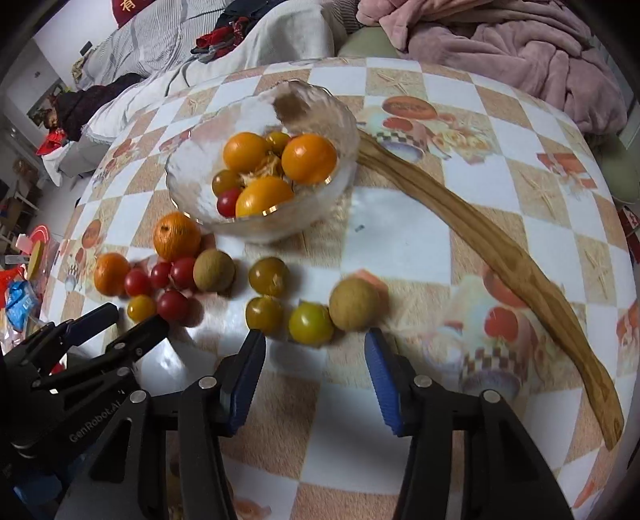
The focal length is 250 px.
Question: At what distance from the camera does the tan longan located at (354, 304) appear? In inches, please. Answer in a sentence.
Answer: The range from the camera to the tan longan located at (354, 304) is 4.4in.

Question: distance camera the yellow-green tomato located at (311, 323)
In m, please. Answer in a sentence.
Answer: From the viewpoint of this photo, the yellow-green tomato located at (311, 323) is 0.116m away.

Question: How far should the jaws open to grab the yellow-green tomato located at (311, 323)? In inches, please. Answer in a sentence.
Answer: The real width of the yellow-green tomato located at (311, 323) is roughly 0.9in.

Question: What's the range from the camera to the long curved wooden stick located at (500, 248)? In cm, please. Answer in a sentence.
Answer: The long curved wooden stick located at (500, 248) has a depth from the camera of 11.8cm.

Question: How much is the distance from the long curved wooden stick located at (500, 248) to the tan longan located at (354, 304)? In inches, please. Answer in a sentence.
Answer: In the real scene, the long curved wooden stick located at (500, 248) and the tan longan located at (354, 304) are separated by 3.9in, point to point.

